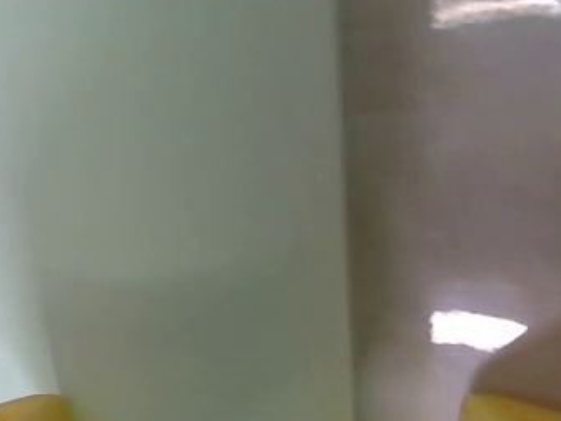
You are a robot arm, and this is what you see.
Operator: What distance separates the spot at pixel (x=224, y=249) from the camera?
(a) 8.8 cm
(b) 12.8 cm
(c) 18.6 cm
Robot: (a)
Operator: Quick one: depth of the spot at pixel (x=535, y=249)?
(a) 8.1 cm
(b) 19.4 cm
(c) 12.5 cm
Robot: (a)
Operator: I want to know how far the spot at pixel (x=535, y=249) is from the spot at pixel (x=540, y=86).
(a) 0.5 cm
(b) 2.0 cm
(c) 1.0 cm
Robot: (b)
Operator: Need depth of the spot at pixel (x=540, y=86) from the camera.
(a) 12.8 cm
(b) 7.4 cm
Robot: (b)
Operator: Find the depth of the spot at pixel (x=379, y=67).
(a) 30.0 cm
(b) 57.5 cm
(c) 15.7 cm
(d) 8.2 cm
Robot: (d)
Operator: Estimate depth: the spot at pixel (x=249, y=174).
(a) 13.6 cm
(b) 8.6 cm
Robot: (b)
Operator: I'd like to know the distance between the spot at pixel (x=379, y=67) and the spot at pixel (x=212, y=167).
(a) 2.5 cm
(b) 1.4 cm
(c) 4.4 cm
(d) 0.8 cm
Robot: (a)
